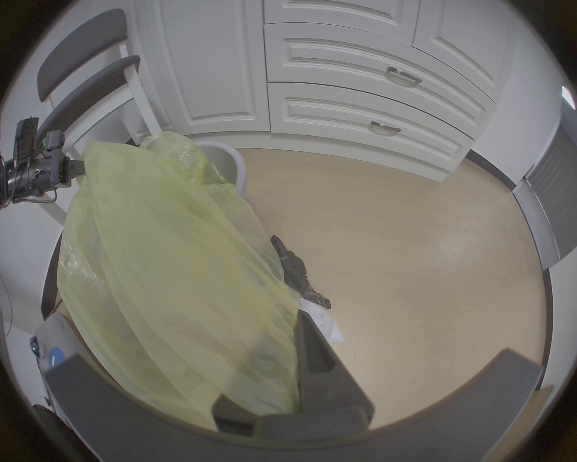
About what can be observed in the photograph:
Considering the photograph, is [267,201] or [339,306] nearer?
[339,306]

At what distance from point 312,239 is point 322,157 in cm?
36.3

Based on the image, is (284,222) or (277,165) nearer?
(284,222)

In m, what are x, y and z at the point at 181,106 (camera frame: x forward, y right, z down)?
(0.430, -0.418, -0.486)

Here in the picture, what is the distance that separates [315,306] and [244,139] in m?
0.634

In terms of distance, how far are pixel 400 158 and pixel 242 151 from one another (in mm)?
642

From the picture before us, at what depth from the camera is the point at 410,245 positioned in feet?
1.250

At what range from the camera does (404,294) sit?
314 millimetres

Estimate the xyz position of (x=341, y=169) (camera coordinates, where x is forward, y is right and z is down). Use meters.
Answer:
(0.534, 0.196, -0.228)

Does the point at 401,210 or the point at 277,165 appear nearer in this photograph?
the point at 401,210

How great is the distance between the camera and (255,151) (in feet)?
1.935

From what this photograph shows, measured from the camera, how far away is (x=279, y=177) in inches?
19.98

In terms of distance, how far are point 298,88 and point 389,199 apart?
45.8 centimetres

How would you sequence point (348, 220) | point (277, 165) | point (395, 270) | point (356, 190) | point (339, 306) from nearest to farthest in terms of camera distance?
1. point (339, 306)
2. point (395, 270)
3. point (348, 220)
4. point (356, 190)
5. point (277, 165)

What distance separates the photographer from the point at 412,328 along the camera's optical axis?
272 mm

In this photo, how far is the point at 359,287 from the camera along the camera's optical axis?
330mm

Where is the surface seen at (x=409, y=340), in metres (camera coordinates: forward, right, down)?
(0.260, 0.283, 0.254)

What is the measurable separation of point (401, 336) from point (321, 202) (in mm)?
409

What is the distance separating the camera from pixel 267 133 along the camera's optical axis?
20.92 inches

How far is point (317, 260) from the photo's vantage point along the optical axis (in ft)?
1.198

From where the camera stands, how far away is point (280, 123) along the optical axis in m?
0.483

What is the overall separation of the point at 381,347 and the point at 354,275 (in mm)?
178

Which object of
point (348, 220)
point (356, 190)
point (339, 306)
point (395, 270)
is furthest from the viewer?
point (356, 190)
